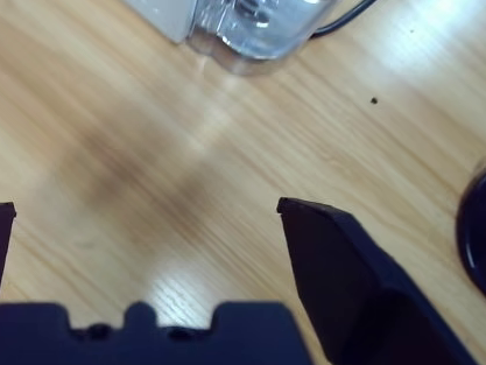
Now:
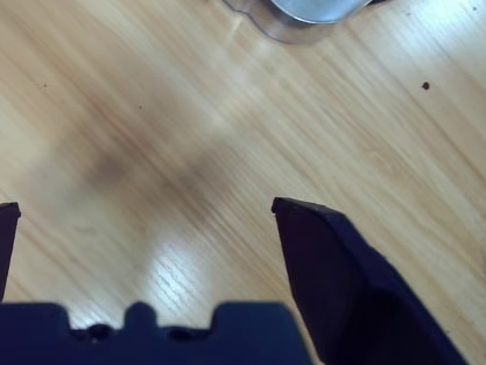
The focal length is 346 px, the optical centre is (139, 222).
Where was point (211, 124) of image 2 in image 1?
[189, 147]
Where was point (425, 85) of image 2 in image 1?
[374, 100]
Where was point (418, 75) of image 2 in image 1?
[366, 92]
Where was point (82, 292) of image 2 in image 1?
[84, 301]
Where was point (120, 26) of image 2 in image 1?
[105, 72]
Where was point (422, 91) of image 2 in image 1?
[371, 105]
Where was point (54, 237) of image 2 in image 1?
[57, 253]
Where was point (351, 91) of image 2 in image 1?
[307, 111]
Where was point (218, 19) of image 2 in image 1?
[187, 61]
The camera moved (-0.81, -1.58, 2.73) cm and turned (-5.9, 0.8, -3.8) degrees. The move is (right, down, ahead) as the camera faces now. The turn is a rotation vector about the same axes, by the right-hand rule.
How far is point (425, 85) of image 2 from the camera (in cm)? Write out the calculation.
Match in image 1: (374, 100)
Lens distortion: too large to triangulate
Depth ≈ 21.6 cm
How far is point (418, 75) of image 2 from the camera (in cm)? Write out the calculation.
Match in image 1: (366, 92)
Lens distortion: too large to triangulate
Depth ≈ 21.5 cm
